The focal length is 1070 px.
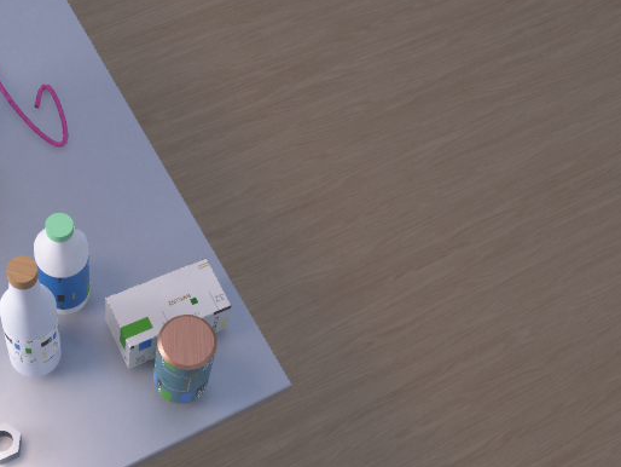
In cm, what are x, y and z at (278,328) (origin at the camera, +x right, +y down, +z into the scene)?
(-6.7, 19.8, 223.4)

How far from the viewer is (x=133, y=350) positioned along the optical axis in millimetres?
1227

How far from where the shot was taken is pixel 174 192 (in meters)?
1.398

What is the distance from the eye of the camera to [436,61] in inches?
103.78

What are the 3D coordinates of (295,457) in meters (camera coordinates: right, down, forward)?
(-0.030, 0.444, 2.111)

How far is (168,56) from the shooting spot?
250.8 centimetres

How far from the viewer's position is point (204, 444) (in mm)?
2091

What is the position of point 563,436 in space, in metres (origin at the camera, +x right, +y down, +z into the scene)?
(0.526, 0.421, 2.231)

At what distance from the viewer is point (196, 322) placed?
3.894ft

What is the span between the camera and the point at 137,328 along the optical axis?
4.025 ft

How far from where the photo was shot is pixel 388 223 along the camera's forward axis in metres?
2.399

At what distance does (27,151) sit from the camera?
1.389 m

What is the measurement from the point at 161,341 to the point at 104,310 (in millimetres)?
164
